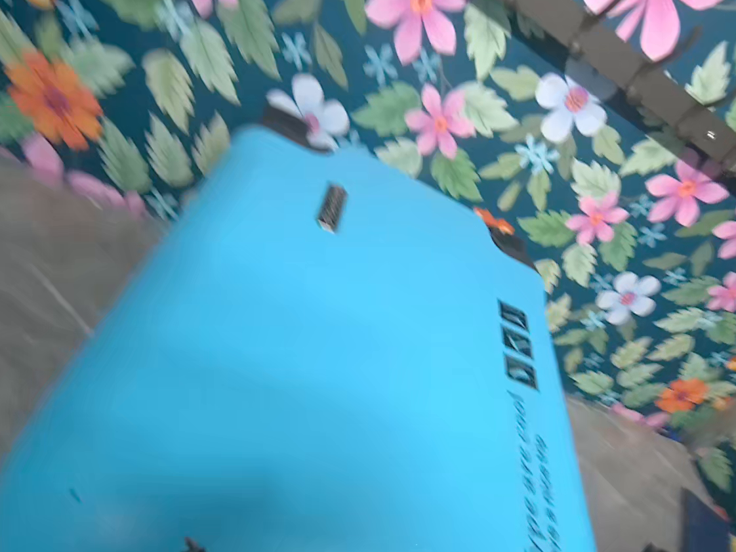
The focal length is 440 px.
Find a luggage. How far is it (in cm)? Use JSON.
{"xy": [305, 407], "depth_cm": 20.7}
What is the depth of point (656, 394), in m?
0.807
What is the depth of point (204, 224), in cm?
24.9
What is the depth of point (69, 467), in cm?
15.5
